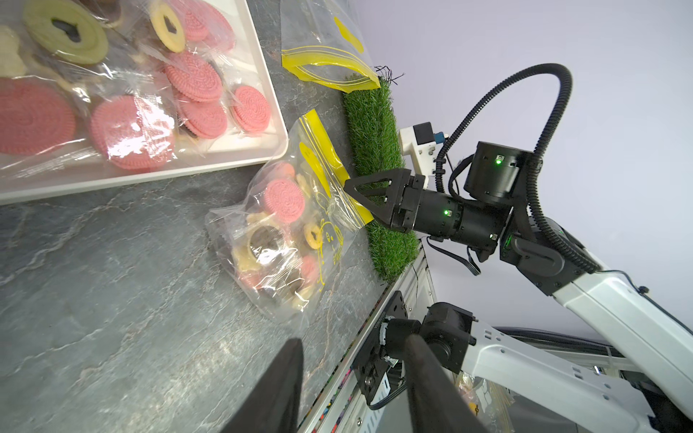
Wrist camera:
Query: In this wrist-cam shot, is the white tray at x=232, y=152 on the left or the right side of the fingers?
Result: Left
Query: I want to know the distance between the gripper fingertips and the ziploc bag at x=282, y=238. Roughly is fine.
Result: 167 mm
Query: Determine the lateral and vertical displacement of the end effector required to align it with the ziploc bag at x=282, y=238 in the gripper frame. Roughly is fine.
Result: Left: 67 mm and down: 44 mm
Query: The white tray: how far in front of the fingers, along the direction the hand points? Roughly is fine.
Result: 181 mm
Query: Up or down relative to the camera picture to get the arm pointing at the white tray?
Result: Up
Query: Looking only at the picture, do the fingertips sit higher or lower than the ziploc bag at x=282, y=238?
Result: Lower
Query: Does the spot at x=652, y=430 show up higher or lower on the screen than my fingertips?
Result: Lower
